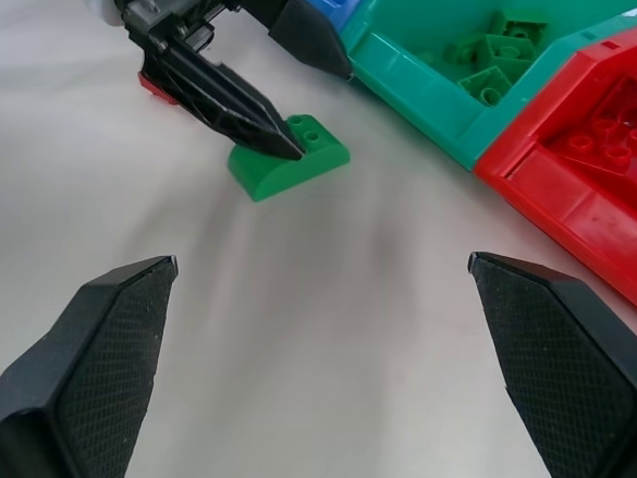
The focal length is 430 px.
From the camera's point of view, is the surface at (155,29) or the surface at (242,173) farther away?
=> the surface at (242,173)
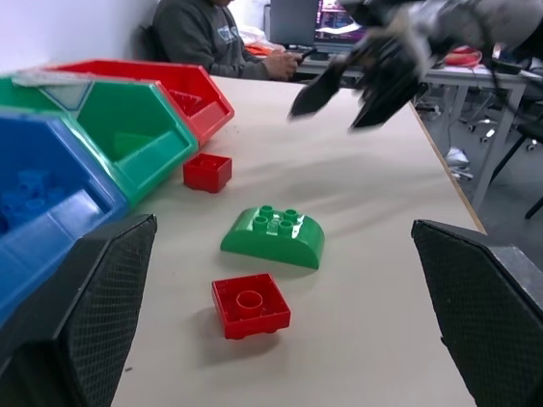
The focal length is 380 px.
From the camera's point of view, is the surface at (373,202) or the surface at (279,232) farther away?
=> the surface at (373,202)
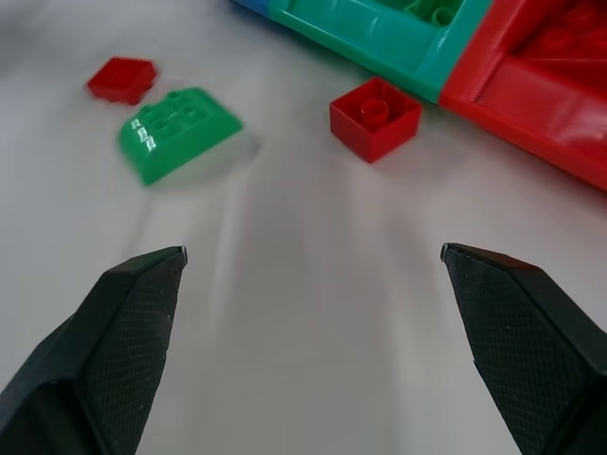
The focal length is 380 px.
From the camera's point of view, is the surface at (603,167) or the surface at (125,344) farther away?
=> the surface at (603,167)
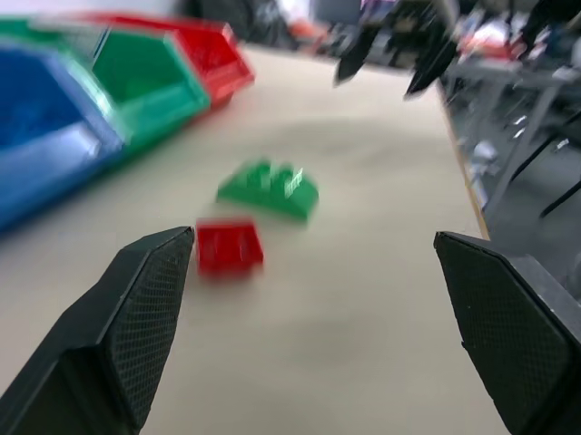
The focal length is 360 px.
From the camera's point of view, is the surface at (110,300) or the surface at (255,181) farther away?
=> the surface at (255,181)
